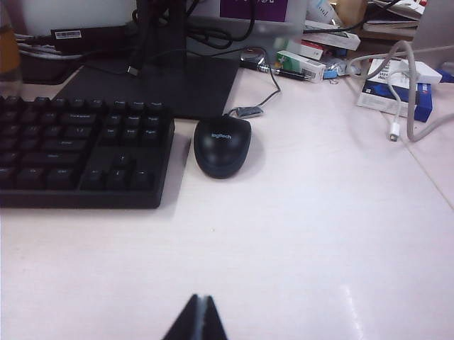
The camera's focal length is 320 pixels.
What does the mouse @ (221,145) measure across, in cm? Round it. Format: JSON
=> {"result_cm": 6}
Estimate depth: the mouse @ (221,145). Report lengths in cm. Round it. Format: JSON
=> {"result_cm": 32}
